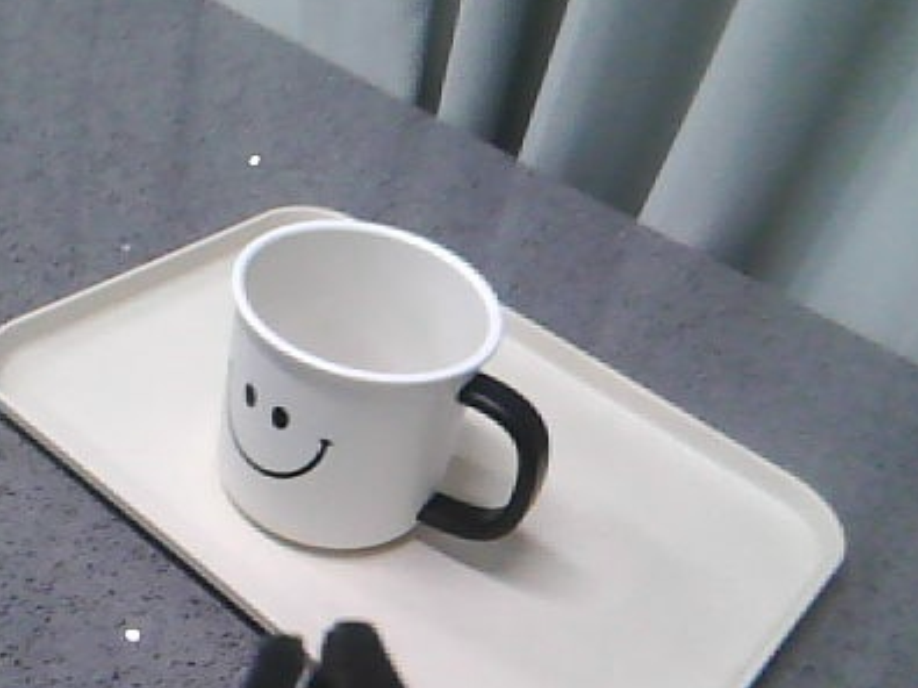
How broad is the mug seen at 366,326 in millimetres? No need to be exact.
94
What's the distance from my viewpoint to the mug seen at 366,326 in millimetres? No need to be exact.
441
